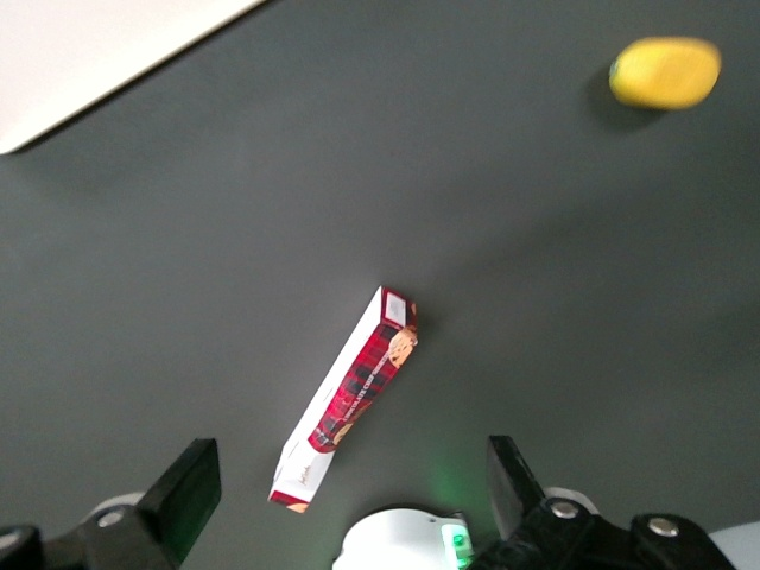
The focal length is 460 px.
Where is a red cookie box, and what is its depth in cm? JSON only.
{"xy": [352, 398], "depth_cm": 42.0}
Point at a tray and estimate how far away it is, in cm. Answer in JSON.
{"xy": [95, 49], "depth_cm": 38.1}
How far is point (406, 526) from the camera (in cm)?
58.1
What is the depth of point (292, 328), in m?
0.489
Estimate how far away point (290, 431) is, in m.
0.543
